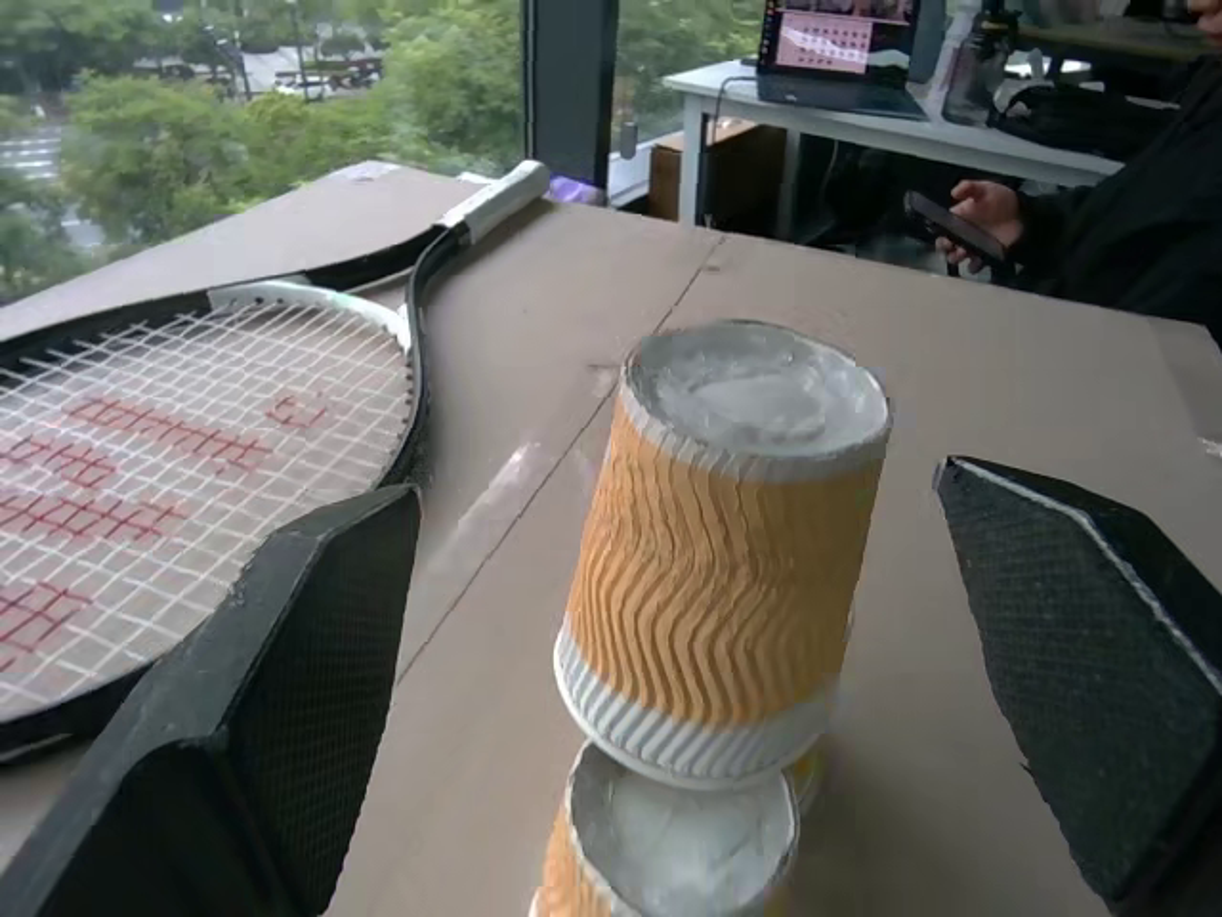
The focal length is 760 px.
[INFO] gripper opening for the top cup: 58 millimetres
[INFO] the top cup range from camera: 141 millimetres
